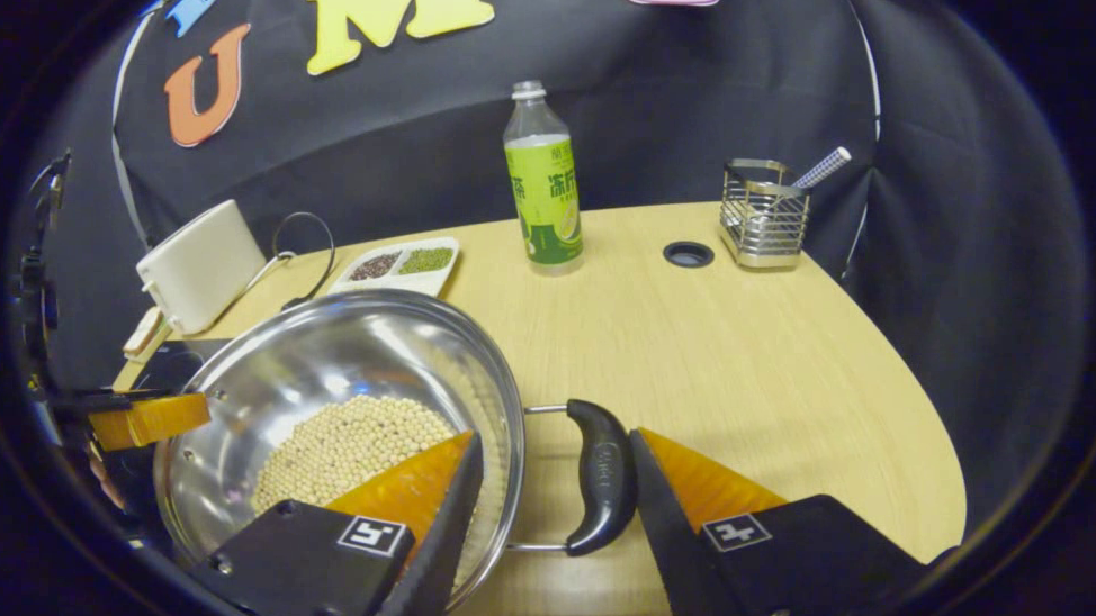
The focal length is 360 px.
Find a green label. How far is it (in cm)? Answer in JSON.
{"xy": [540, 164], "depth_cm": 29.6}
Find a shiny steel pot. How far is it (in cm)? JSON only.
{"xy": [366, 342], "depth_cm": 23.4}
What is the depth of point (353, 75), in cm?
45.1
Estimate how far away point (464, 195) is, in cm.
60.8
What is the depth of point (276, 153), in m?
0.505
